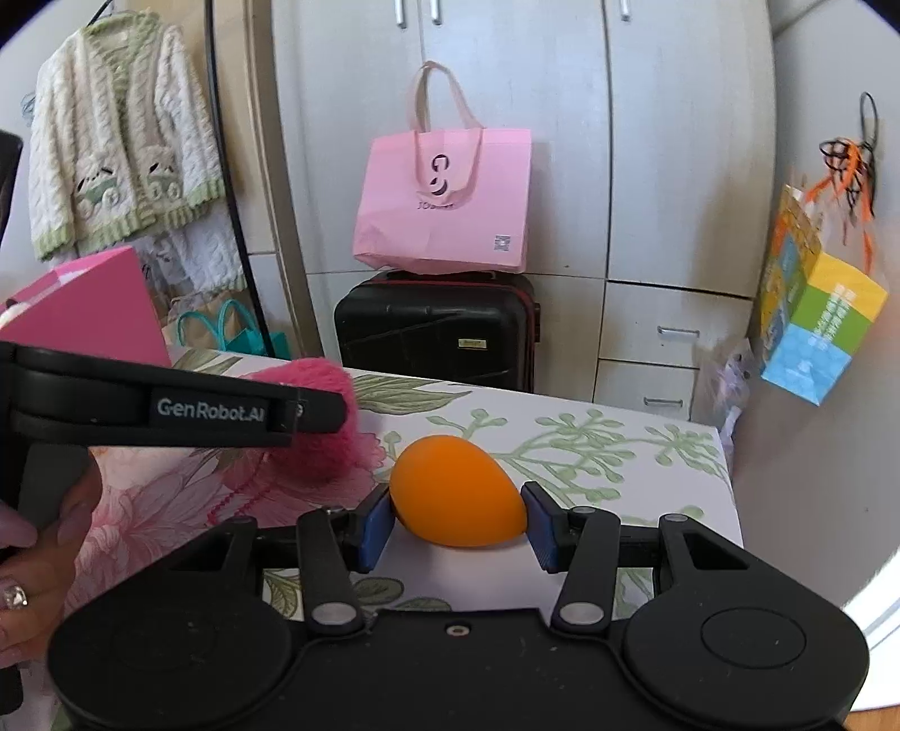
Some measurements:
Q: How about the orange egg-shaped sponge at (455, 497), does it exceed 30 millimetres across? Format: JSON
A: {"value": true}
